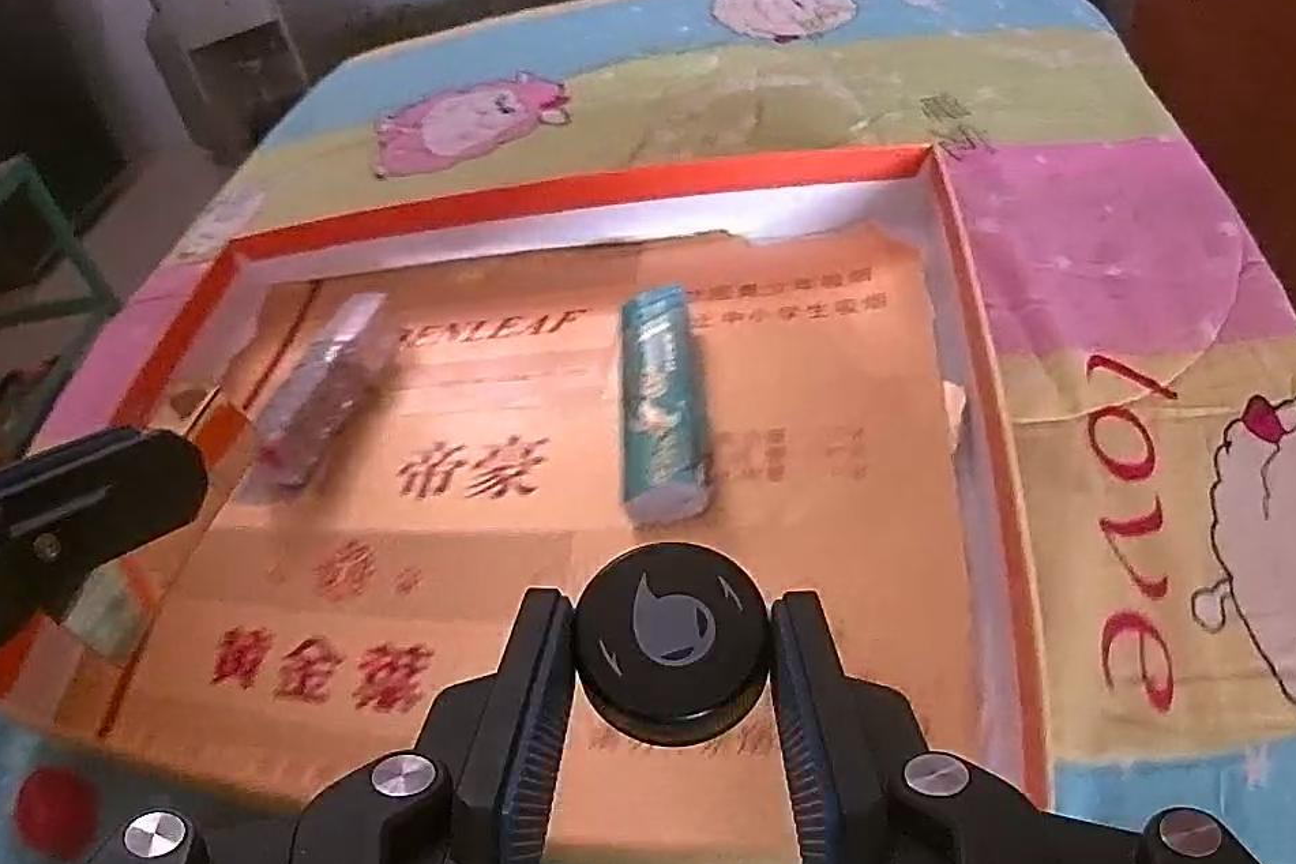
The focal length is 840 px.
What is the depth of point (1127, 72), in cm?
36.3
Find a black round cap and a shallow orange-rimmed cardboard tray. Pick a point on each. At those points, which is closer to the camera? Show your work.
Black round cap: at (667, 628), depth ≈ 11.7 cm
Shallow orange-rimmed cardboard tray: at (296, 653), depth ≈ 21.5 cm
Depths: 11.7 < 21.5
Answer: black round cap
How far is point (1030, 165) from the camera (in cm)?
31.6
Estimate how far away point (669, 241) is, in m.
0.314
